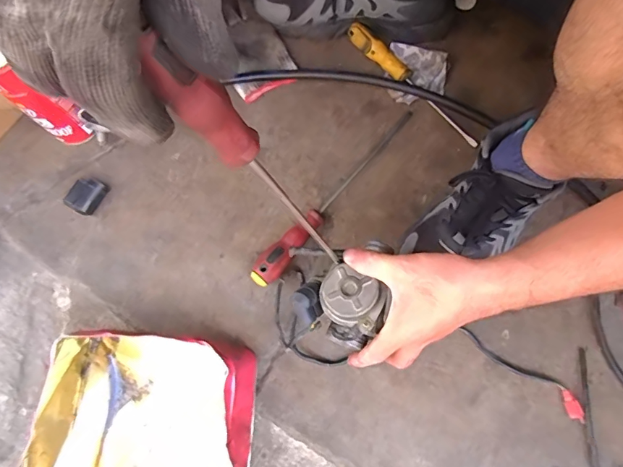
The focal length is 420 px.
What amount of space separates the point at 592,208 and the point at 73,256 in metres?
0.576

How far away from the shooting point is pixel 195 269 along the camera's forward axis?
1.756 ft

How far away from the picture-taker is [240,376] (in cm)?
45.3

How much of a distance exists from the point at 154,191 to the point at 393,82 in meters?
0.355

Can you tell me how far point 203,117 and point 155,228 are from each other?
1.282 feet

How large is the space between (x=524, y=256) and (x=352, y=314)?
152 mm

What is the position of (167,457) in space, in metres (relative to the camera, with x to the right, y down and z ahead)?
(-0.162, 0.254, 0.504)

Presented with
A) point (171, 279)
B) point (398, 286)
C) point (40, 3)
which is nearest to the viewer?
point (40, 3)

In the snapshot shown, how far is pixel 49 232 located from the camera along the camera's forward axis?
1.858 feet

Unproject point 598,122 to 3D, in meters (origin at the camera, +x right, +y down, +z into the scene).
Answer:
(0.164, -0.064, 0.231)

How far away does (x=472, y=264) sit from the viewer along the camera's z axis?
1.094 ft

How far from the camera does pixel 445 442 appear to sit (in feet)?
1.532

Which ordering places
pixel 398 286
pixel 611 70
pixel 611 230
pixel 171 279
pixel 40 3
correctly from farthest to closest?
pixel 171 279
pixel 398 286
pixel 611 230
pixel 611 70
pixel 40 3

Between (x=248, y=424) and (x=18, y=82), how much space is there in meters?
0.453

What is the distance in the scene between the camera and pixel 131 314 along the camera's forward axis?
0.534 metres

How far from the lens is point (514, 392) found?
1.571ft

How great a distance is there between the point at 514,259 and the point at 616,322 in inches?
11.18

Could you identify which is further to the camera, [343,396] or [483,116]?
[483,116]

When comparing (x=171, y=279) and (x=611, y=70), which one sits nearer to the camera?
(x=611, y=70)

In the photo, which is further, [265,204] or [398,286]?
[265,204]

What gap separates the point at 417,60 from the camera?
604 millimetres

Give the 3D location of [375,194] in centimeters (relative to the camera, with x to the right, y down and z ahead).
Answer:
(8.6, -5.3, 55.5)

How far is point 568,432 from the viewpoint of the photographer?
0.464 meters
